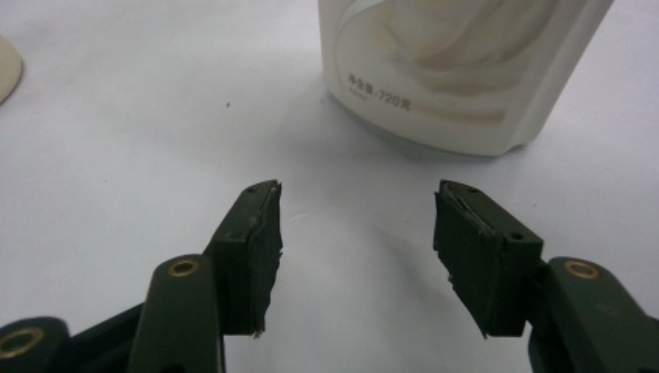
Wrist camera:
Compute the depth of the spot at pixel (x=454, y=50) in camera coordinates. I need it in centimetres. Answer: About 10.3 cm.
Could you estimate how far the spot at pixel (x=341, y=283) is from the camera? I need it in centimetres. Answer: About 12.2 cm.
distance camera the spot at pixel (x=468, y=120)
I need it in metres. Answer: About 0.123 m.
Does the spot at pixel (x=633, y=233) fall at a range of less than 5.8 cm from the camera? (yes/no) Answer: No.
